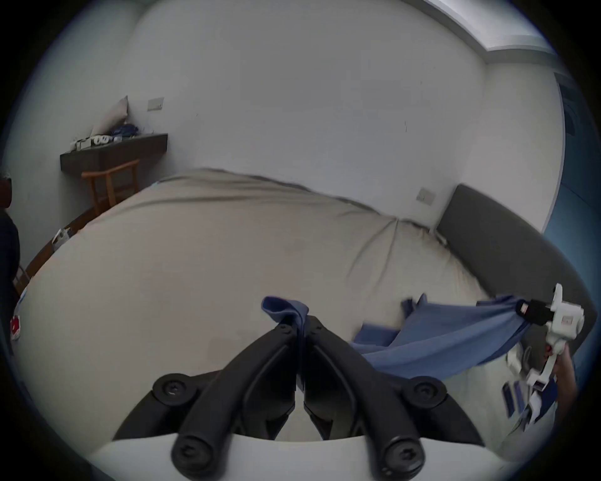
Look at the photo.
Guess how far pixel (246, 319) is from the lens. I'd say 31.3 centimeters.
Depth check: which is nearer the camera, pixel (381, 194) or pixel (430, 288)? Pixel (430, 288) is closer to the camera.
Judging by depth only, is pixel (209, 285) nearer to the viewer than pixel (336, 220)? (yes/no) Yes.
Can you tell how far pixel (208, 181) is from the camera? The camera is 85.5 centimeters from pixel (208, 181).
